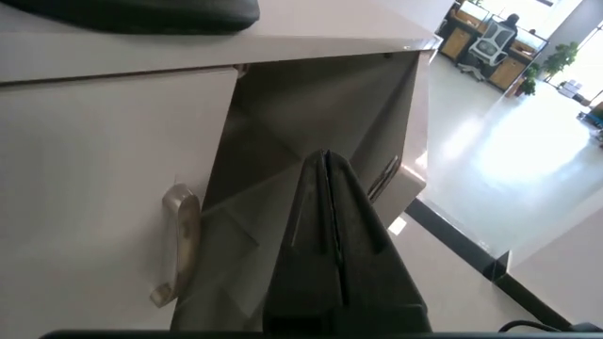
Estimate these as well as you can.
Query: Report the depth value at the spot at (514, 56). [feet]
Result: 14.1ft
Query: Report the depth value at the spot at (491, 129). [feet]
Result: 11.0ft
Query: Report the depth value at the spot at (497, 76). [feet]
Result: 14.8ft
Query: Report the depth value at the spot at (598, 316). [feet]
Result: 3.8ft
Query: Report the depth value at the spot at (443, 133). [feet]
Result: 9.4ft
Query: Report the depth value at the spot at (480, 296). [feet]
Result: 4.6ft
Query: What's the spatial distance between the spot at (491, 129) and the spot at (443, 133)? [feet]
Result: 3.0ft
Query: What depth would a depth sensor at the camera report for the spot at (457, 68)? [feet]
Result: 15.2ft
